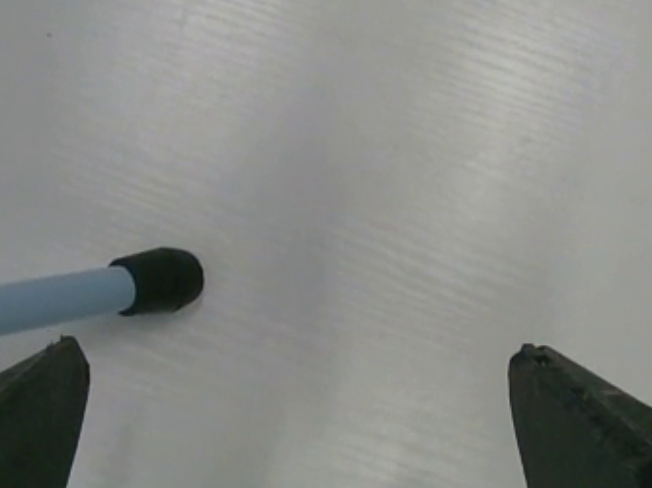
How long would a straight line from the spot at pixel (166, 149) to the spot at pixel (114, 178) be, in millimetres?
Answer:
19
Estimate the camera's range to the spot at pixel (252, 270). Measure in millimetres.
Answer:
248
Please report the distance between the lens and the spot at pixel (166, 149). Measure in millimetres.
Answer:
246
